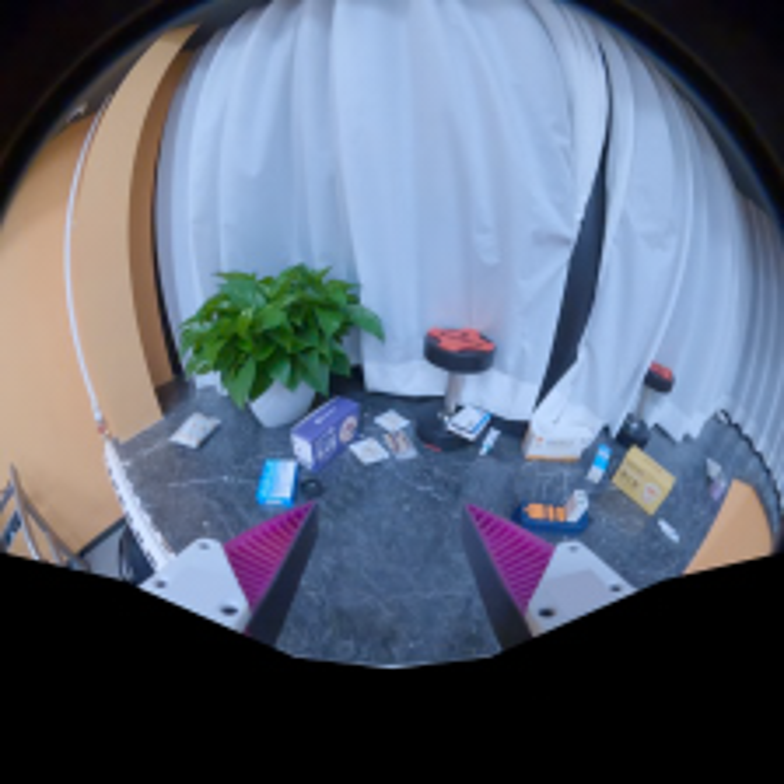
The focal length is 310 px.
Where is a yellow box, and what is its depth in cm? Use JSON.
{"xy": [642, 481], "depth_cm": 54.1}
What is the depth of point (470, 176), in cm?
46.2
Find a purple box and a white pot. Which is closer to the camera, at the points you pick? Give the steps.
Purple box: at (327, 428), depth ≈ 64.9 cm
White pot: at (281, 407), depth ≈ 73.1 cm
Comparison: 64.9 < 73.1
Answer: purple box
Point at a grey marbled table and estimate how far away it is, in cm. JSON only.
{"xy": [393, 579], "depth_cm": 44.7}
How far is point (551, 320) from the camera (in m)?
0.619
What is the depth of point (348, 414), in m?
0.702
